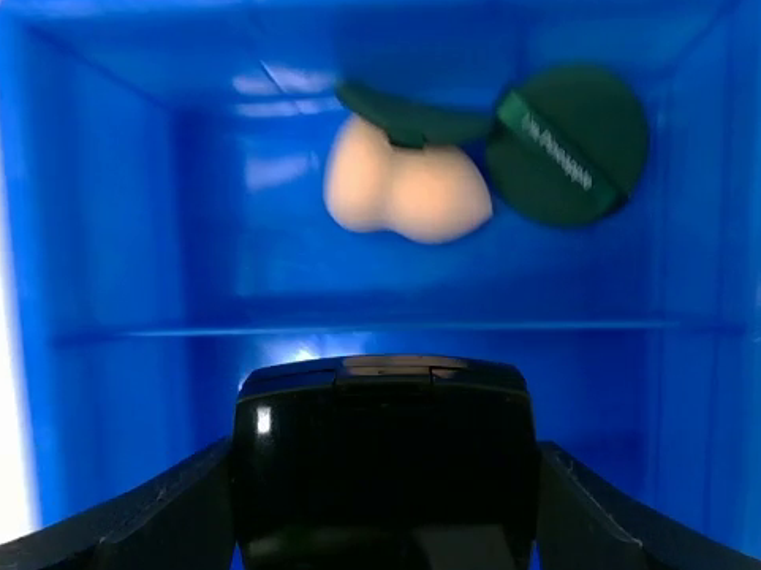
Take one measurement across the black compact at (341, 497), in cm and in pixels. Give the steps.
Physical size ≈ 6.5 cm
Edge pixels: (233, 497), (537, 497)
Size in the image = 537 - 233 = 304 px
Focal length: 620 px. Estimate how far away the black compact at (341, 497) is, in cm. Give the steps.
Depth = focal length × physical size / size in the image = 620 × 6.5 / 304 = 13.3 cm
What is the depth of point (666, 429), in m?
0.213
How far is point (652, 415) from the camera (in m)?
0.230
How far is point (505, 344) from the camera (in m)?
0.235
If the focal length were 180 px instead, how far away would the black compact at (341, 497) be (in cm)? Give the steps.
Depth = focal length × physical size / size in the image = 180 × 6.5 / 304 = 3.8 cm
